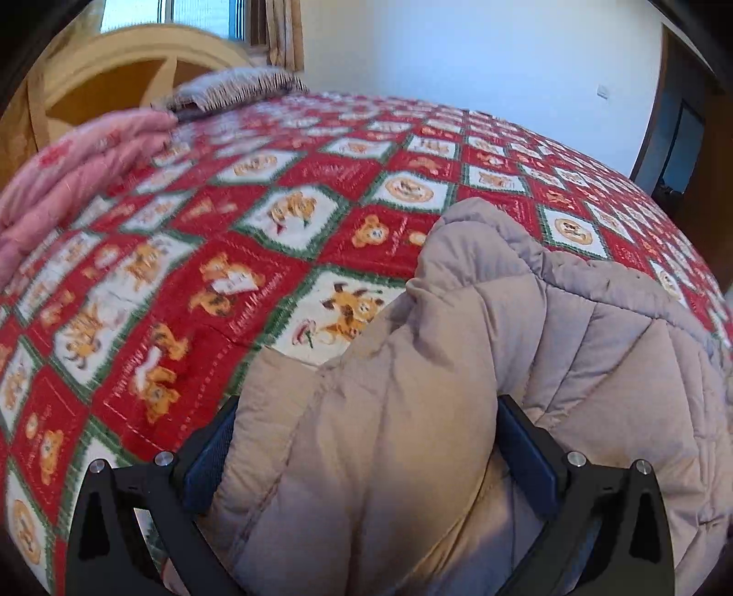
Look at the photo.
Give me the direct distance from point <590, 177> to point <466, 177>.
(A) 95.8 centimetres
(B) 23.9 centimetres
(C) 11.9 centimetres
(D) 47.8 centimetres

(D) 47.8 centimetres

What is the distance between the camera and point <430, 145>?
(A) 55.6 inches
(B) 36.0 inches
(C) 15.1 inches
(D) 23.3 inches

(C) 15.1 inches

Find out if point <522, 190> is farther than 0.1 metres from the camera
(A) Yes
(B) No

(A) Yes

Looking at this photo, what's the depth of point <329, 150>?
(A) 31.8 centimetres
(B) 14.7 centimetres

(A) 31.8 centimetres

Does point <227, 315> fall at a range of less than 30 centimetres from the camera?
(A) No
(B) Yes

(B) Yes

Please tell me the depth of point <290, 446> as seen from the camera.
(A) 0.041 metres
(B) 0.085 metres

(B) 0.085 metres

